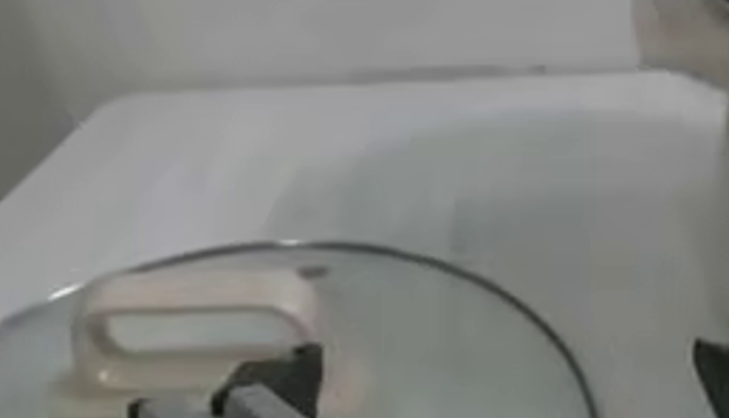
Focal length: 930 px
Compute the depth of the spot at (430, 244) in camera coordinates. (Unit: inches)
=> 19.0
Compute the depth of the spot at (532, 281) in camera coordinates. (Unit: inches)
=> 17.4
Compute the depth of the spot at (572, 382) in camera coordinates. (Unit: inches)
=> 14.5
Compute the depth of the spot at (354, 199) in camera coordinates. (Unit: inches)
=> 21.2
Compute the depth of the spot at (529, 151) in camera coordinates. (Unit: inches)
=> 22.7
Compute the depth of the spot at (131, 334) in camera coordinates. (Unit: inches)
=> 14.2
